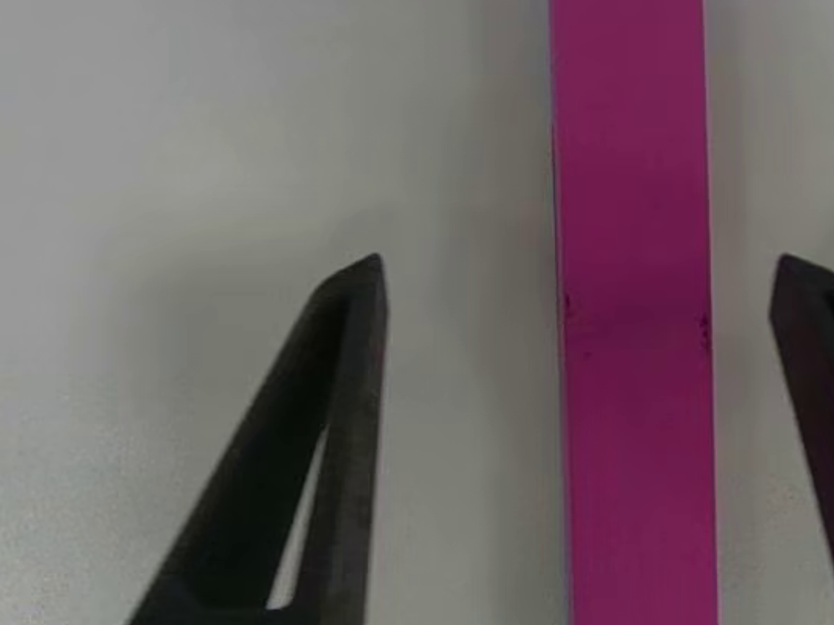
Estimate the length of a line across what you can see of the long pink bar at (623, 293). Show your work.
True size ≈ 1.9 cm
Opposite edges: (562, 296), (710, 291)
Apparent size = √((710 - 562)² + (296 - 291)²) = 148 px
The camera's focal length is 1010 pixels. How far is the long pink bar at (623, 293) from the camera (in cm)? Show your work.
Distance = focal length × true size / apparent size = 1010 × 1.9 / 148 = 13.0 cm
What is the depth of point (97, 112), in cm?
14.0
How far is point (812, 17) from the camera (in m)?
0.144
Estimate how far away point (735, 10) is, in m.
0.144
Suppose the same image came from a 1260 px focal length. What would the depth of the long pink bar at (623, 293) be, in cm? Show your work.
Distance = focal length × true size / apparent size = 1260 × 1.9 / 148 = 16.2 cm
